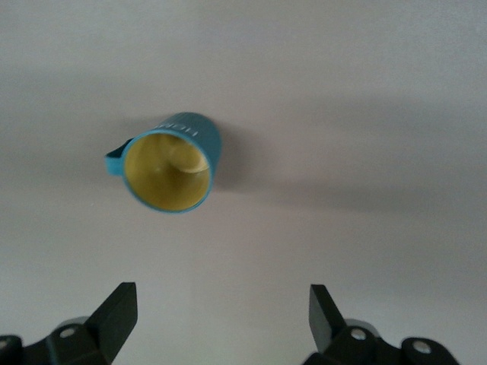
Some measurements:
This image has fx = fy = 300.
Please estimate how far the cup at pixel (x=170, y=163) lies ahead of the gripper tips along its pointing axis. I need it in meters.

0.207 metres

how far is the cup at pixel (x=170, y=163) off the gripper centerline, left or right? I need it in meters.

0.079 metres left

Tell me whether the hand should shift up or down, as the wrist camera sees it, to point at the cup at pixel (x=170, y=163).

up

